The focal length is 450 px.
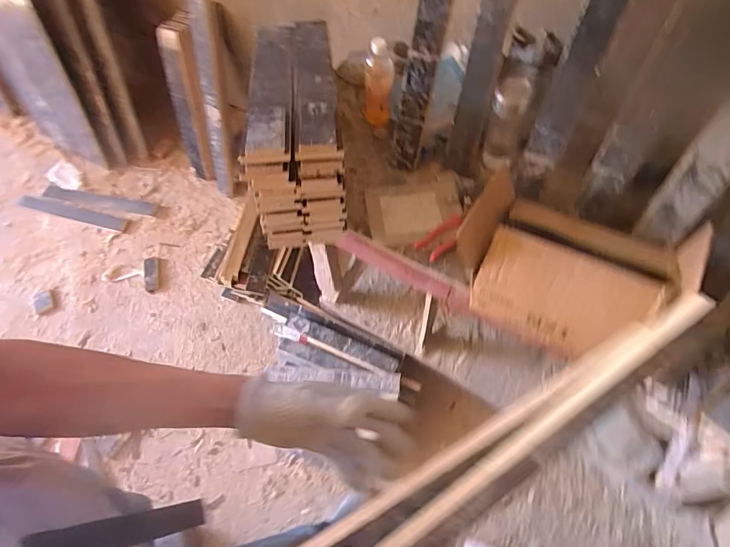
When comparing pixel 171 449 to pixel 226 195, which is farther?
pixel 226 195

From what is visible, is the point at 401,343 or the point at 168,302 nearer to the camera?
the point at 401,343

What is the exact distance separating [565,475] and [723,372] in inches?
25.73

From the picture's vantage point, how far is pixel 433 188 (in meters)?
1.019

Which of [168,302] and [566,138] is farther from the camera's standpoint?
[168,302]

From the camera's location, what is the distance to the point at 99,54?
1560 millimetres

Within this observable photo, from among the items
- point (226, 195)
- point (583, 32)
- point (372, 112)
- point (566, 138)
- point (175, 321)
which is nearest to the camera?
point (583, 32)

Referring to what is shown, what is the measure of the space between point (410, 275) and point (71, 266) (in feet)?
4.651

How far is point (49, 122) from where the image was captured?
72.17 inches

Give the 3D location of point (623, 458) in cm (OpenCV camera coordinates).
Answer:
(69.1, 49.4, 119.0)

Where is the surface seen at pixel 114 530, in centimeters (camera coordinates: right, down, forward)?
(-25.0, 25.7, 44.4)

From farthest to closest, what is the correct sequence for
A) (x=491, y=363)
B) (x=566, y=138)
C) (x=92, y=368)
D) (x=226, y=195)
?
(x=226, y=195) → (x=491, y=363) → (x=566, y=138) → (x=92, y=368)

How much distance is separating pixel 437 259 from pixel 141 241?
1262mm

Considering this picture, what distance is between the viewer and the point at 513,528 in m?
1.205

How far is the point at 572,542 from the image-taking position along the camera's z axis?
1.187 metres

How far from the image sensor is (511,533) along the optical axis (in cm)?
119.6

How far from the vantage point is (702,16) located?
62.0cm

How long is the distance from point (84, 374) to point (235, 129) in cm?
164.9

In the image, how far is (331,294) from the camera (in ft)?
4.538

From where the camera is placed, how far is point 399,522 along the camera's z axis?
1.192 feet

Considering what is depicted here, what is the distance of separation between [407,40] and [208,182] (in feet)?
3.273

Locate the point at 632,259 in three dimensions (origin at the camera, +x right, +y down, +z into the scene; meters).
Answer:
(0.441, -0.024, 0.735)

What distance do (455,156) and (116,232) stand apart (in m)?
1.379
